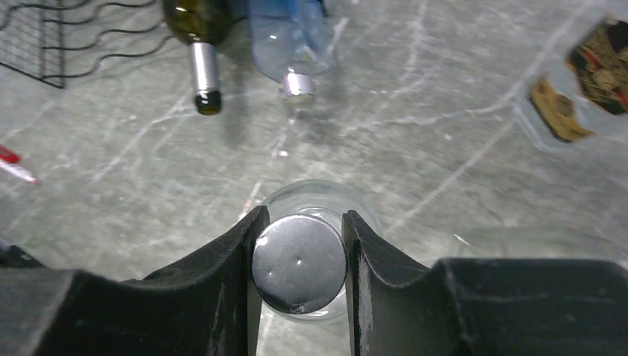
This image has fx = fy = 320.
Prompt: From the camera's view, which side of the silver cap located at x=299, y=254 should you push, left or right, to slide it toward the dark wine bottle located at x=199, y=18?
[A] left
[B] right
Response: B

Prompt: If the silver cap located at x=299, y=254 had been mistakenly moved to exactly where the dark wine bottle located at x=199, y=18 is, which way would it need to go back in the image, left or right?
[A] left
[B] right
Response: B

